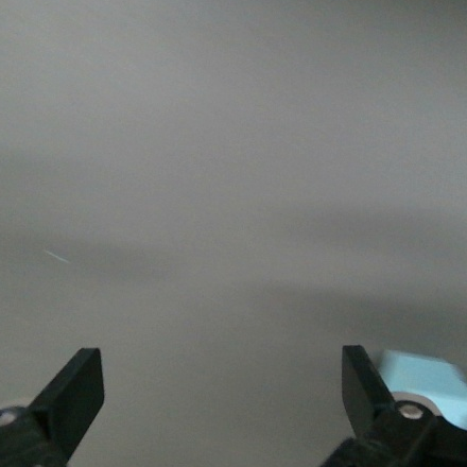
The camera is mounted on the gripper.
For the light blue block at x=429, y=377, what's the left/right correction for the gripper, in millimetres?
That's 175 millimetres to the right.
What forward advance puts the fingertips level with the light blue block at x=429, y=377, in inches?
8.0 inches more.
